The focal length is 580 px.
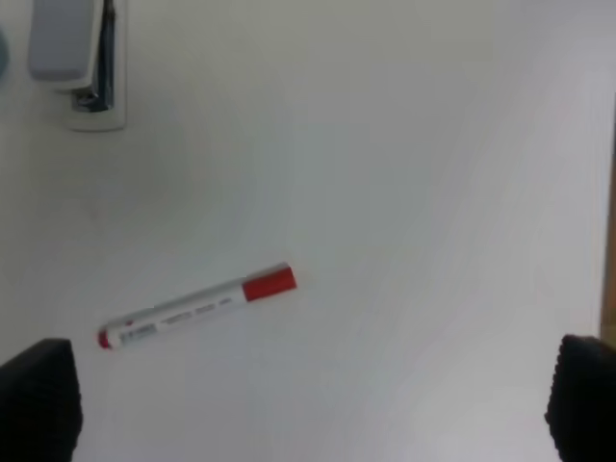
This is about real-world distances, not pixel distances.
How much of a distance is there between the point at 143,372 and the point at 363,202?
0.654 ft

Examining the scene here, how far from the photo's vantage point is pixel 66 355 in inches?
4.42

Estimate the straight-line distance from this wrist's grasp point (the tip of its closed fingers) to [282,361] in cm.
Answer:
30.7

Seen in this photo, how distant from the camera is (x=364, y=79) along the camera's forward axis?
0.440 meters

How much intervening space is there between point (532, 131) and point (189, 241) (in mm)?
264

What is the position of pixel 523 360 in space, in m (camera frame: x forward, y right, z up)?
(0.416, 0.150, -0.091)

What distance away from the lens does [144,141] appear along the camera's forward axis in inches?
17.26

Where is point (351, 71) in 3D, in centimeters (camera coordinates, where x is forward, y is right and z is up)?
(44.1, 3.1, 12.0)

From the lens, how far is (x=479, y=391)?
41.4 cm

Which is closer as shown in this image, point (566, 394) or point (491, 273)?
point (566, 394)

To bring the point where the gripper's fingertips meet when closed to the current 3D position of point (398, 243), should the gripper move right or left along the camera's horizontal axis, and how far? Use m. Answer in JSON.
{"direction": "right", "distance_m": 0.062}

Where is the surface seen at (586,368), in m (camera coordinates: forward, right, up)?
(0.110, 0.051, -0.025)

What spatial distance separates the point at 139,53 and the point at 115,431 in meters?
0.278

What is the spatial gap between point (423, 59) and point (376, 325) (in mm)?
201

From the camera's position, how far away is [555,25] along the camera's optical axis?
1.447 feet

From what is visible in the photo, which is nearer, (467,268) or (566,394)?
(566,394)

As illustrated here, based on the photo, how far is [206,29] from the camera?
1.467 feet

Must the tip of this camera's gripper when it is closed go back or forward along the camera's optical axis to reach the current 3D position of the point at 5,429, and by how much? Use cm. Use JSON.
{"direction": "back", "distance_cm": 3.0}

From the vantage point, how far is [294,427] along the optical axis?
0.415 meters

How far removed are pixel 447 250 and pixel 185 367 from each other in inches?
8.11

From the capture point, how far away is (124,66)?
438mm

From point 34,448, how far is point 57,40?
0.340 metres

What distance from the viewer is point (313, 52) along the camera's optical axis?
44.3cm

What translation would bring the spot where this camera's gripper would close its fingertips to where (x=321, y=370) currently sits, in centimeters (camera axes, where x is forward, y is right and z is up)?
(29.9, 0.6, -6.9)
